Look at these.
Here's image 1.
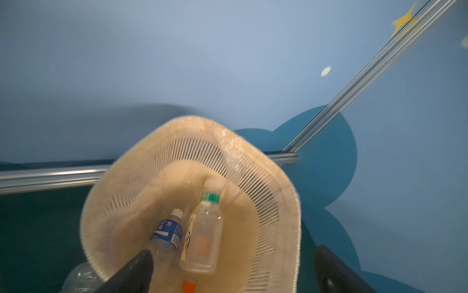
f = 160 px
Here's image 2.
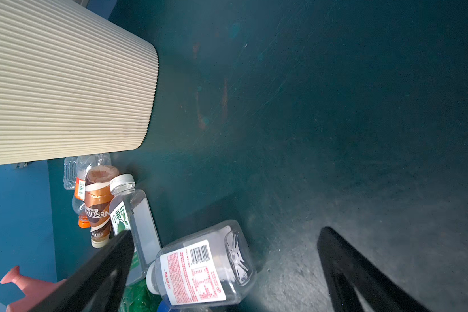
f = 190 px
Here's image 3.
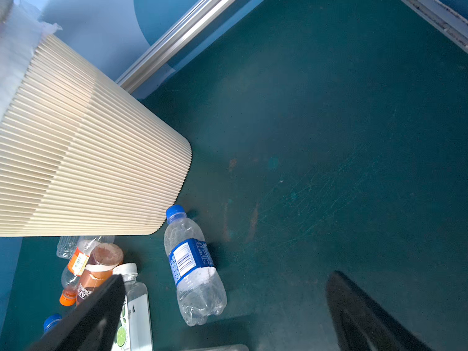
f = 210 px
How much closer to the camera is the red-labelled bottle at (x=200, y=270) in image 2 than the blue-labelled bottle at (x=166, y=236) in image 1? 0.10 m
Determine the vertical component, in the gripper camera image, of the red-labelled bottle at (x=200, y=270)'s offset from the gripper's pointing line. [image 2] down 0.12 m
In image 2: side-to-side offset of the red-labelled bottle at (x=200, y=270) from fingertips left 0.02 m
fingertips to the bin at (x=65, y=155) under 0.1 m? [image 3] no
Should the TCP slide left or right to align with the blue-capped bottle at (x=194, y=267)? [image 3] left
